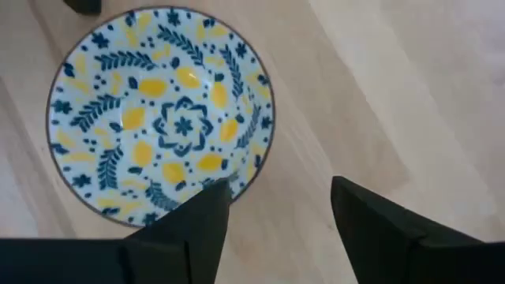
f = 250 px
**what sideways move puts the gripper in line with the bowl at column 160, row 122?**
7.5 centimeters left

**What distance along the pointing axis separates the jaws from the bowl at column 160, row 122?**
About 7.1 centimeters

